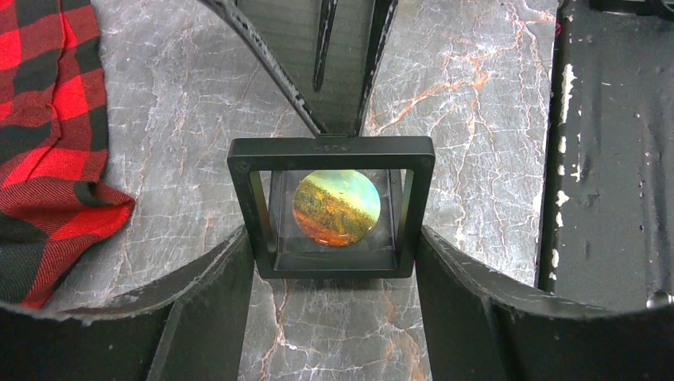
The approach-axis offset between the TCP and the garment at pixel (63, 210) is 3.0 cm.
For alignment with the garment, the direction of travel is left.
